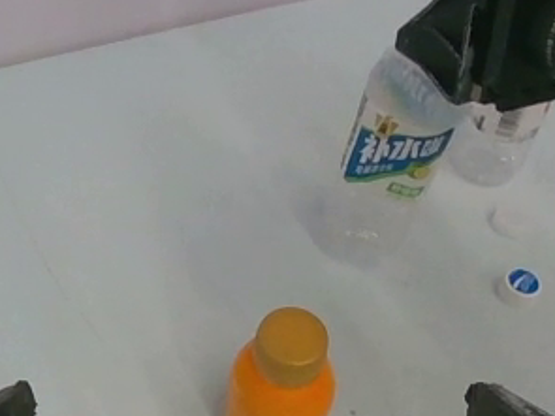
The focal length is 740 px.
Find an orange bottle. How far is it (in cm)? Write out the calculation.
Location: (283, 379)
Opposite edges: (231, 382), (333, 395)
Size in pixels = √((333 − 231)² + (395 − 382)²) = 103 px
Real size ≈ 6.0 cm
Depth = focal length × real size / size in pixels = 740 × 6.0 / 103 = 43.1 cm
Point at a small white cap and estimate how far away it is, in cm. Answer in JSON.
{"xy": [518, 287], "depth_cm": 57.5}
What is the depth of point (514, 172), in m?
0.647
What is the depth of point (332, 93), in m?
0.711
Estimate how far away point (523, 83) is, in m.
0.369
